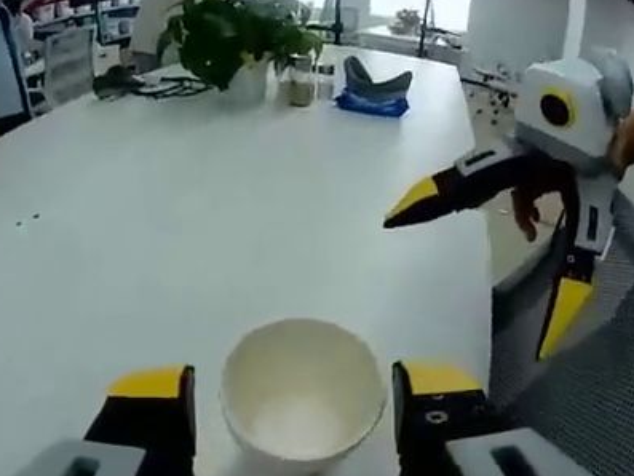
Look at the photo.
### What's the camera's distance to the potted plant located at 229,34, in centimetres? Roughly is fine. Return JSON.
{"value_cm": 60}

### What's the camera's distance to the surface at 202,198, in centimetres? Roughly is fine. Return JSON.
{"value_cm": 44}

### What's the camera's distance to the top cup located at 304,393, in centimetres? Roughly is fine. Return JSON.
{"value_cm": 15}

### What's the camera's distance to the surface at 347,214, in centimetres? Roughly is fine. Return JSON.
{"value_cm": 44}

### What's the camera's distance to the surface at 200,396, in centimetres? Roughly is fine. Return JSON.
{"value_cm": 23}

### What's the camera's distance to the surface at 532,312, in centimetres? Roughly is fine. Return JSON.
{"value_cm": 30}

